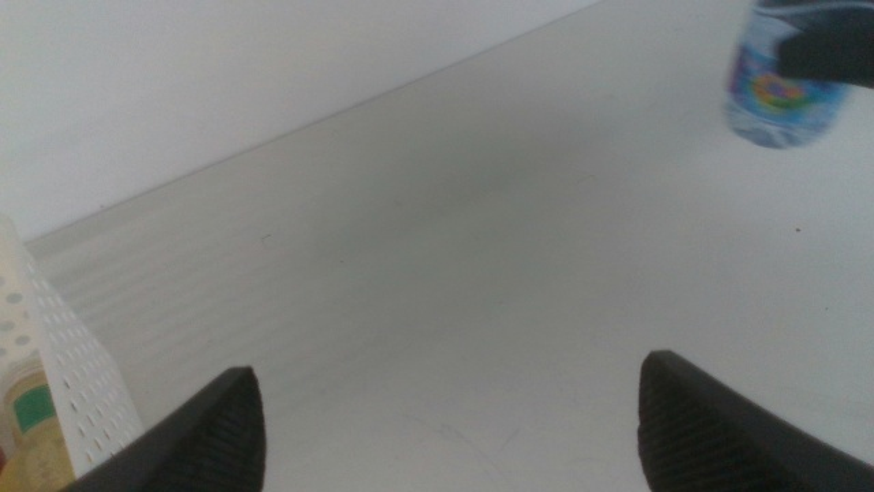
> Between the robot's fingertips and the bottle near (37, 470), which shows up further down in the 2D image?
In the 2D image, the bottle near (37, 470) appears further down.
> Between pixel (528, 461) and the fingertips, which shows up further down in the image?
In the image, pixel (528, 461) appears further down.
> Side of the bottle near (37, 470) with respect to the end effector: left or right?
The bottle near (37, 470)? left.
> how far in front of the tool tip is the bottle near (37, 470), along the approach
About 16.5 cm.
